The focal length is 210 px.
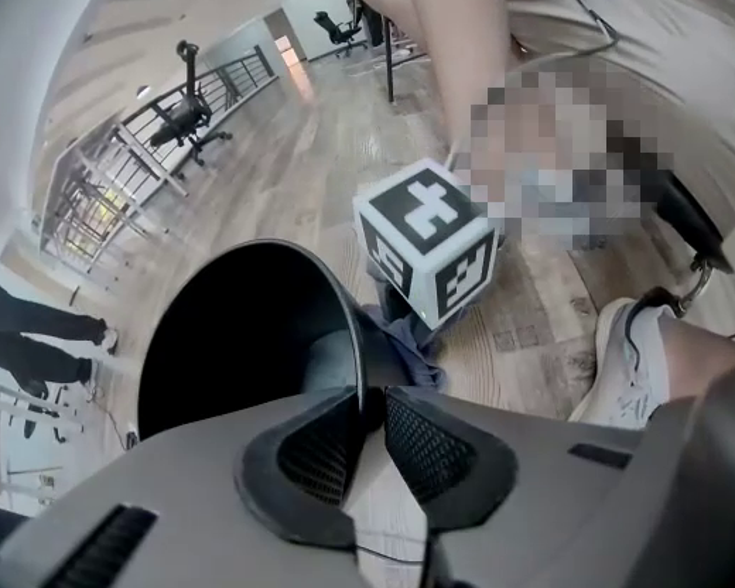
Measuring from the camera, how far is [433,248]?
0.343 feet

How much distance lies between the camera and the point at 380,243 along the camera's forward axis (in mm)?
127

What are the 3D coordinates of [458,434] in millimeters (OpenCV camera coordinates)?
(31, 49, 63)

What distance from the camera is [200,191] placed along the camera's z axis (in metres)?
1.05

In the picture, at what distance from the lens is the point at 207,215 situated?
32.49 inches

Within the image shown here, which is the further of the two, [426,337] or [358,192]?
[358,192]

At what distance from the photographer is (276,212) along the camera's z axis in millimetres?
619

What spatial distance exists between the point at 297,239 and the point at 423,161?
0.46 m

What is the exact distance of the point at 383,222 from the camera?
11.5 centimetres

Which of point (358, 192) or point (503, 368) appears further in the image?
point (358, 192)

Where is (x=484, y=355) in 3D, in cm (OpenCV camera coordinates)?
(17.2, 9.2, 28.7)

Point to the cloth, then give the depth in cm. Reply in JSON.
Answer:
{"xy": [412, 348], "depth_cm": 23.6}

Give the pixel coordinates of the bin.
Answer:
[243, 334]

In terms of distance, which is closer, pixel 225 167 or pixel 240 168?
pixel 240 168

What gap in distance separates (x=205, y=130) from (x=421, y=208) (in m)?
3.69

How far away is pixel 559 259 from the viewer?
300mm

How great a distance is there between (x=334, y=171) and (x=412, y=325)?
1.940ft

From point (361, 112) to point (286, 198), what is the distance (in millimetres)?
595

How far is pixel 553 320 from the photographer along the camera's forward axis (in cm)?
26.9
